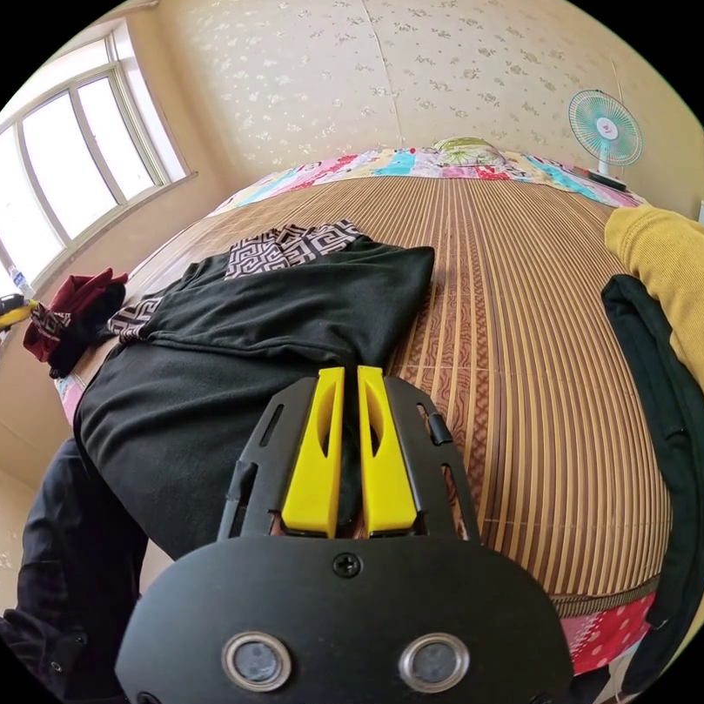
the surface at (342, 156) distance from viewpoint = 4.7 feet
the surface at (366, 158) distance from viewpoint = 4.0 feet
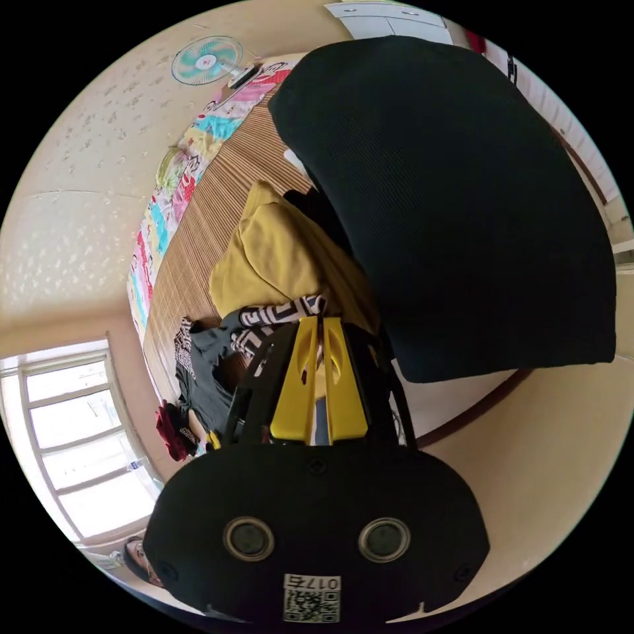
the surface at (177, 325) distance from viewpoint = 2.5 feet
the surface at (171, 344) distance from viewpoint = 2.8 feet
